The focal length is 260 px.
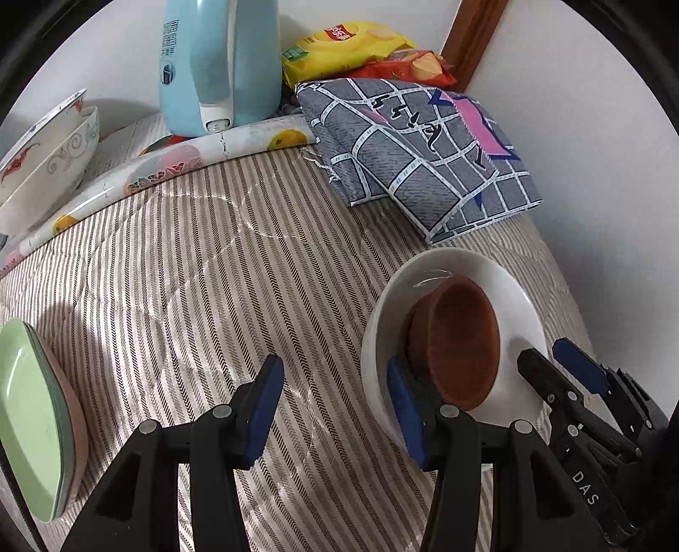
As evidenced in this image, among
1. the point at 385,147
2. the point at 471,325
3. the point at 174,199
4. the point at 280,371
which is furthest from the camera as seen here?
the point at 174,199

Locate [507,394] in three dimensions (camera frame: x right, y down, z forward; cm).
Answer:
(10.9, 6.3, 13.1)

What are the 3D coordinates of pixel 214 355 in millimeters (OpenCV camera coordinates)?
(-75, 37, 145)

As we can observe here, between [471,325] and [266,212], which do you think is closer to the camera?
[471,325]

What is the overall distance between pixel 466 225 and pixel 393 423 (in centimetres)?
20.7

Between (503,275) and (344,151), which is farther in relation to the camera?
(344,151)

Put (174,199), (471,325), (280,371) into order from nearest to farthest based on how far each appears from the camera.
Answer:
(280,371) → (471,325) → (174,199)

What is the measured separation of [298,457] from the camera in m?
0.132

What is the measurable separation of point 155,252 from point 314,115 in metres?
0.175

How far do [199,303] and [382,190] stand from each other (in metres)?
0.169

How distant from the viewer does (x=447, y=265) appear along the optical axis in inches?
5.41

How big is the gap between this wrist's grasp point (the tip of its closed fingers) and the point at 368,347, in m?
0.027

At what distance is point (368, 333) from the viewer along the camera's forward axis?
11.4 centimetres

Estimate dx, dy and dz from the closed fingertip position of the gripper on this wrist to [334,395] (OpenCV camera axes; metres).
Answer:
(-0.001, 0.026, 0.020)

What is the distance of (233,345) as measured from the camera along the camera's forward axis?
0.493 ft

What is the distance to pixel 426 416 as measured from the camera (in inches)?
2.87

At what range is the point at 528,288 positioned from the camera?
0.221 metres

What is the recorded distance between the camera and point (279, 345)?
157mm

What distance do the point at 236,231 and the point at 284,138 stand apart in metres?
0.105

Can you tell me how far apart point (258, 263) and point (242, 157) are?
0.405 feet

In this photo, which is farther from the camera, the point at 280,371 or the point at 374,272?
the point at 374,272

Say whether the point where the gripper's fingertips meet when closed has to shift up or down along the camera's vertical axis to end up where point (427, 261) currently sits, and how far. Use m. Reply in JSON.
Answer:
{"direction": "up", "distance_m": 0.052}

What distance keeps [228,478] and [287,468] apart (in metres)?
0.095

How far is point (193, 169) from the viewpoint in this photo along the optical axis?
0.196m

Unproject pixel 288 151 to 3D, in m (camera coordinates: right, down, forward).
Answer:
(-0.046, -0.142, 0.229)

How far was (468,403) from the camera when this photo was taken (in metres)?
0.120

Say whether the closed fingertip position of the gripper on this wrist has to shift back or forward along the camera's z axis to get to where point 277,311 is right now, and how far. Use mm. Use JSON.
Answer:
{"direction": "forward", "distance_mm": 35}
